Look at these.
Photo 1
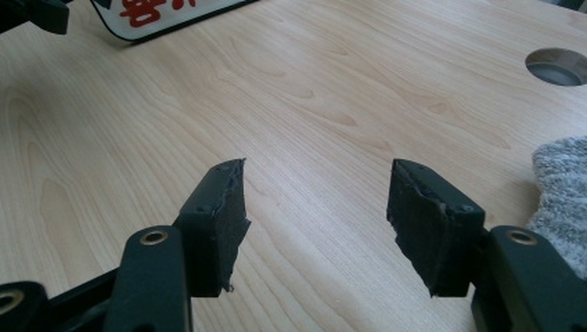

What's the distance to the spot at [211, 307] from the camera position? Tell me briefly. Looks like 18.2cm.
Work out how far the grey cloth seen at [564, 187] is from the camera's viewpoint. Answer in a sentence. That's 16.4cm.
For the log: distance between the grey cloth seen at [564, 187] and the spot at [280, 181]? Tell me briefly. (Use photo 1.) Approximately 17.0cm.
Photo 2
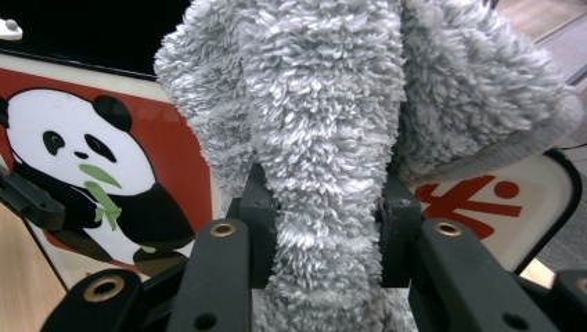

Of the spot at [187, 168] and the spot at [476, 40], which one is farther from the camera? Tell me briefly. the spot at [187, 168]
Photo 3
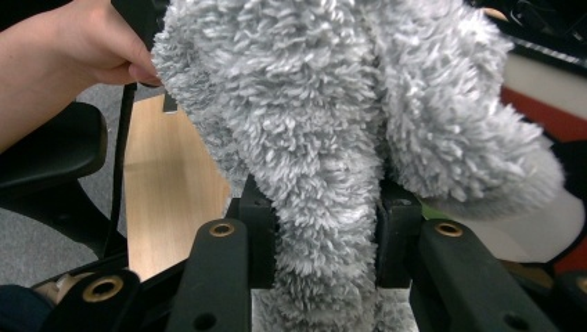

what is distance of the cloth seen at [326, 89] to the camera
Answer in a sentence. That's 7.0cm.
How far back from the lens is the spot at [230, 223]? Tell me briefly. Estimated at 7.4cm.
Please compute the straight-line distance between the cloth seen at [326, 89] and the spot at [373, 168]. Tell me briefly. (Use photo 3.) Roughly 2.5cm.
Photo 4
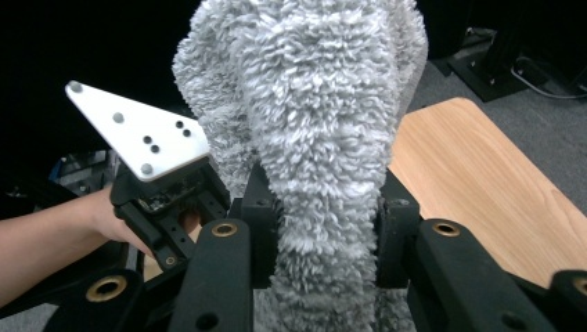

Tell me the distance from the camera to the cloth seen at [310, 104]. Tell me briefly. About 7.4cm from the camera.
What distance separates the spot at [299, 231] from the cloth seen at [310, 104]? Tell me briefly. About 3.2cm.
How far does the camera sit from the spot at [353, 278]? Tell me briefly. Estimated at 7.7cm.
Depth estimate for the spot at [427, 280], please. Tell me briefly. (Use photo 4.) 6.5cm from the camera.
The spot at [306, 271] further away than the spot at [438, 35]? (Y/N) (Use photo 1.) N
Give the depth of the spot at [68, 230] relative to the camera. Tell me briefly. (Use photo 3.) Around 41.6cm.
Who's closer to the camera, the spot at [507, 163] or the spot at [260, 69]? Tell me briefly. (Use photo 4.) the spot at [260, 69]
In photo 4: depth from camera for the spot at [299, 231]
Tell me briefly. About 7.7cm.
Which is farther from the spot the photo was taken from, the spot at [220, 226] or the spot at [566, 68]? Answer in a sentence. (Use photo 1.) It's the spot at [566, 68].
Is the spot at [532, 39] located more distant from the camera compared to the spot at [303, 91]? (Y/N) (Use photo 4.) Y
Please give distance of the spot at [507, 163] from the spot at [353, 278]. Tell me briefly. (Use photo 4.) Around 48.1cm, point to point.
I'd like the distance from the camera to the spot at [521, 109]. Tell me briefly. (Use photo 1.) Around 23.2cm.
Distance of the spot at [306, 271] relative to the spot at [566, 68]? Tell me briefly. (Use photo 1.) Approximately 27.3cm.
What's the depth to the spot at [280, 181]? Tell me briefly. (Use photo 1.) Somewhere near 22.5cm.
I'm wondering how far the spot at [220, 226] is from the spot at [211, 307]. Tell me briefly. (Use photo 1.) ~13.5cm
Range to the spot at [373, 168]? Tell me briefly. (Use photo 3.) Somewhere near 8.0cm.
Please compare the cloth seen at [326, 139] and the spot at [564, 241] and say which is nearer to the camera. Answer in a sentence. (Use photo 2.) I'd say the cloth seen at [326, 139].
